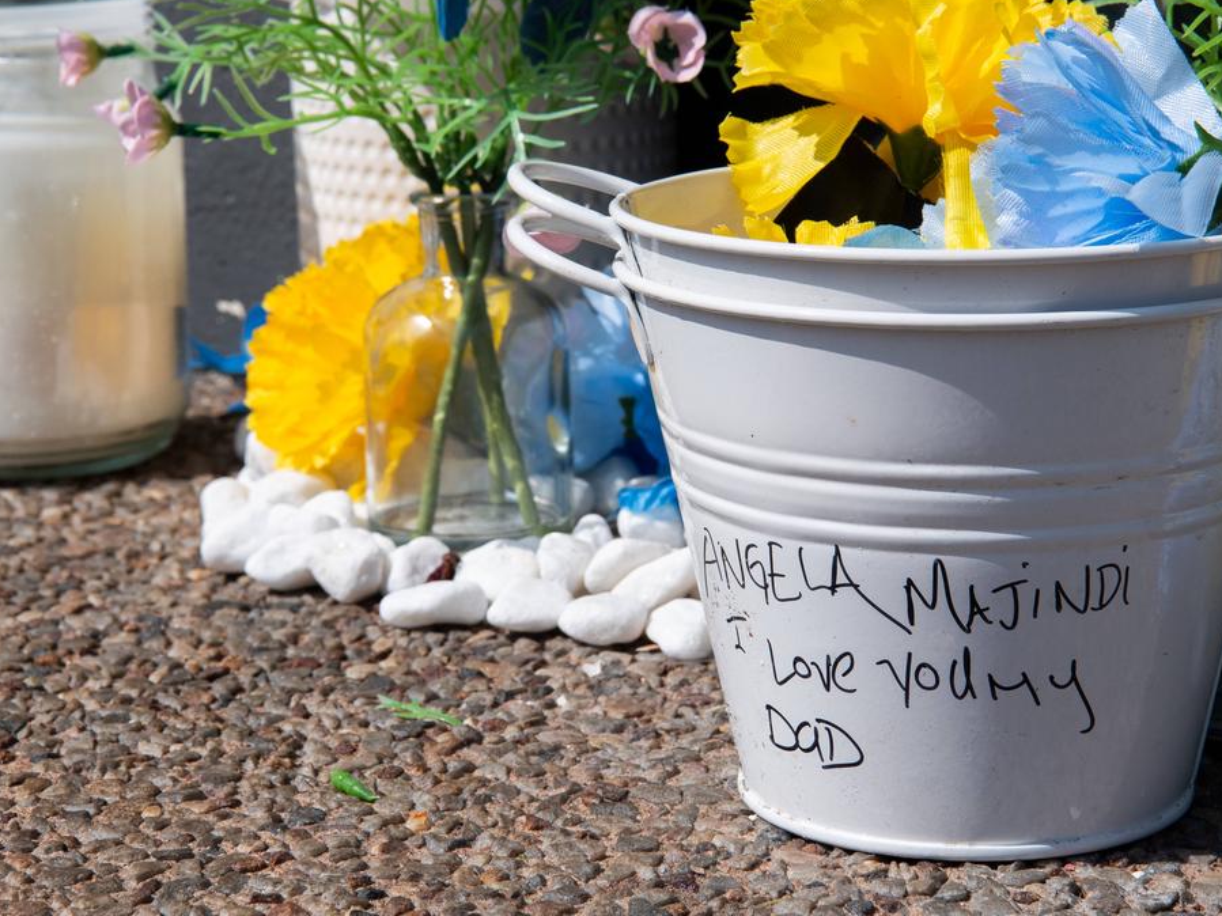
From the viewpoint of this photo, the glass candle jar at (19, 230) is 79.2 cm away.
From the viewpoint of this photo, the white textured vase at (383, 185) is 82.2 cm away.
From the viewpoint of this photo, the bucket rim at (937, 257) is 52.5 cm away.
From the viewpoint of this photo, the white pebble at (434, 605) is 68.7 cm away.
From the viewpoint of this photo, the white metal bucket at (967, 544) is 54.5 cm away.
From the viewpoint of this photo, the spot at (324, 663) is 67.2 cm away.
